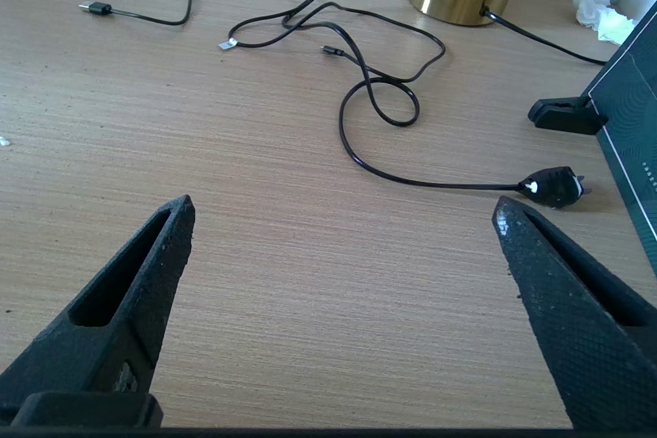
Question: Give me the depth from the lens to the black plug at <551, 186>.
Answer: 29cm.

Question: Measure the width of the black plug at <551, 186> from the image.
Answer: Close to 4cm.

